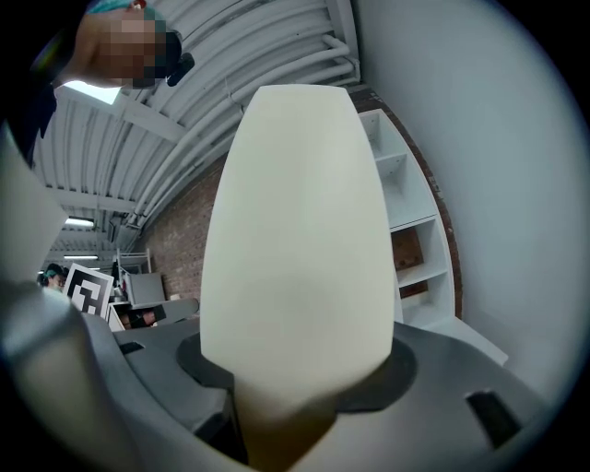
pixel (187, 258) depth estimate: 145.5 cm
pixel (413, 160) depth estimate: 50.8 cm
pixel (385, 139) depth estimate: 66.0 cm
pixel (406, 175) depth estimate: 60.7 cm
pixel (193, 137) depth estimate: 98.2 cm
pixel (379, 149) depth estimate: 78.7 cm
